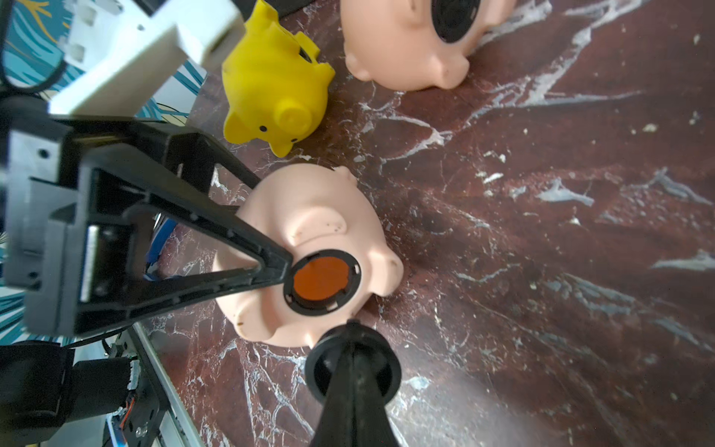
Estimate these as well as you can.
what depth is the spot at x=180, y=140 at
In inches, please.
Roughly 6.0 in
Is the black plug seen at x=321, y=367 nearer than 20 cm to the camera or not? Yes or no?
Yes
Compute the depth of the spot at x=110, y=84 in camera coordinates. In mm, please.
Roughly 108 mm
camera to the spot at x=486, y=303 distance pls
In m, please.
Roughly 0.158 m
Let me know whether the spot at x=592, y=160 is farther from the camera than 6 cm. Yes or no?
Yes
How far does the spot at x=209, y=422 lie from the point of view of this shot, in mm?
Roughly 264 mm
